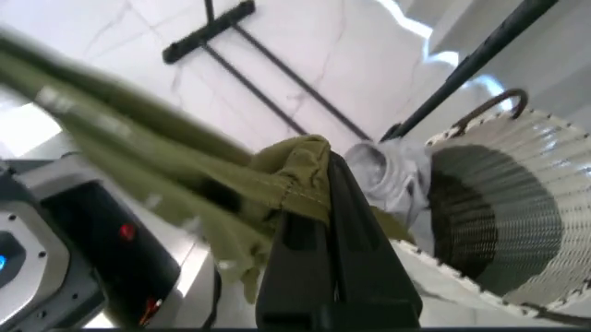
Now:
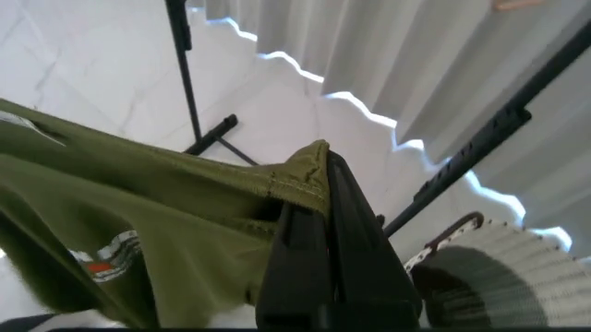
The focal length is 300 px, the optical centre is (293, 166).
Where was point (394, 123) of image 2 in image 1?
[429, 31]
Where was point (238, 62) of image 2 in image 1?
out of view
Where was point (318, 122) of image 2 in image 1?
[344, 21]
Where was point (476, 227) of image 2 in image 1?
[517, 110]
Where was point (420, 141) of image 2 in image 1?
[455, 54]
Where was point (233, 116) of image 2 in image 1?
[250, 1]
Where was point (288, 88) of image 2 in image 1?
out of view
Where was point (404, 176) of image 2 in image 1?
[431, 90]
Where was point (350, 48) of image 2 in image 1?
out of view
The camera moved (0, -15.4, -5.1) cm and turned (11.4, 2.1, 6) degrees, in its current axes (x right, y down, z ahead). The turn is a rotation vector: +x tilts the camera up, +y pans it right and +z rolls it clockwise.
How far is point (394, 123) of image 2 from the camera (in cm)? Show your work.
Same point in image 1: (429, 31)
Lens distortion: small
With the camera's turn undone = (429, 31) rotated by (-11.4, -2.1, -6) degrees = (397, 87)
Disparity in y = 87 - 123 = -36 px
Pixels from centre = 87 - 166 = -79 px
Depth = (focal length * move down - pixels from centre * move ahead) / disparity = (300 * (-15.4) - (-79) * (-5.1)) / (-36) = (-4620 - 402.9) / (-36) = -5022.9 / (-36) = 139.5 cm
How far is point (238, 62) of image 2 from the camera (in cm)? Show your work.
Same point in image 1: out of view, so can't triangulate
Depth by eye ~ 149.9 cm
